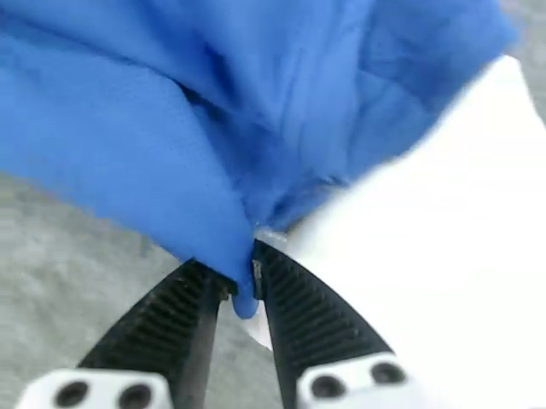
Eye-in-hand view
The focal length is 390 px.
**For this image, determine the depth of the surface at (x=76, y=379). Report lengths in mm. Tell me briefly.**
Relative to the camera, the surface at (x=76, y=379) sits at a depth of 73 millimeters.

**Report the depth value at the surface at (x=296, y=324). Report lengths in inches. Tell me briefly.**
The distance between the lens and the surface at (x=296, y=324) is 3.8 inches.

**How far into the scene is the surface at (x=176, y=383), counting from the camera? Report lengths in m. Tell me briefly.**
The surface at (x=176, y=383) is at a depth of 0.077 meters.

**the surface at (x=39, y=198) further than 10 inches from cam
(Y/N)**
N.

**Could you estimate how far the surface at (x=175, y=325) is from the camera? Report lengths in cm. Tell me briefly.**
The surface at (x=175, y=325) lies at roughly 9.3 centimeters from the camera.

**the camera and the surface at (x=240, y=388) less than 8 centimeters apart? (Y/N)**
N.

